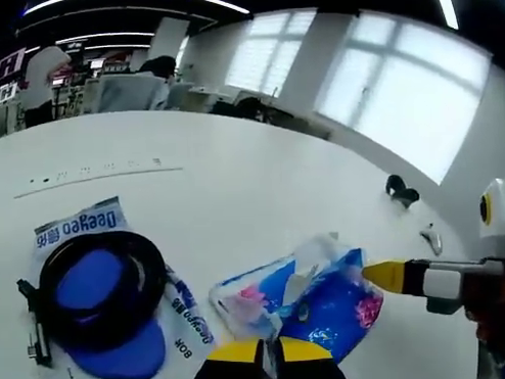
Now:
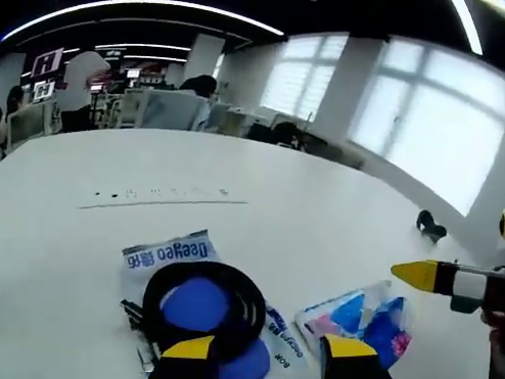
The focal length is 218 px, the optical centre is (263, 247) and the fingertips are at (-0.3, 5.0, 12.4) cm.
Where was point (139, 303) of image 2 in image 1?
[35, 283]
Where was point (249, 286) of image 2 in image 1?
[155, 255]
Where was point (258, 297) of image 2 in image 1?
[159, 267]
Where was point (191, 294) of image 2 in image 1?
[88, 268]
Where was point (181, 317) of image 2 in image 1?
[70, 294]
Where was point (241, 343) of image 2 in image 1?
[131, 324]
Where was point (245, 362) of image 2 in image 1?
[136, 348]
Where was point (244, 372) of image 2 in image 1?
[134, 361]
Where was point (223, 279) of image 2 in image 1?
[127, 249]
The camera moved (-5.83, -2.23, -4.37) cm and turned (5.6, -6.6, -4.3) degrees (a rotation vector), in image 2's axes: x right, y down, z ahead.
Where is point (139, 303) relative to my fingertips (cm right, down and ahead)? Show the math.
In image 1: (35, 283)
Lens distortion: too large to triangulate
Depth by eye: about 16.0 cm
Right of the camera: about -10.6 cm
Down from the camera: about 4.8 cm
From the fingertips = (right, down, depth) - fingertips = (-10.6, 4.8, 16.0) - (-0.3, 5.0, 12.4) = (-10.3, -0.2, 3.6) cm
Between the fingers? no
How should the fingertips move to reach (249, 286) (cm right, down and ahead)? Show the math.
In image 1: (155, 255)
Lens distortion: too large to triangulate
Depth by eye: about 20.7 cm
Right of the camera = (x - centre x) * depth / focal length = (249 - 263) * 20.7 / 218 = -1.3 cm
Down from the camera = (y - centre y) * depth / focal length = (286 - 247) * 20.7 / 218 = 3.7 cm
From the fingertips = (right, down, depth) - fingertips = (-1.3, 3.7, 20.7) - (-0.3, 5.0, 12.4) = (-1.0, -1.3, 8.3) cm
Between the fingers? no
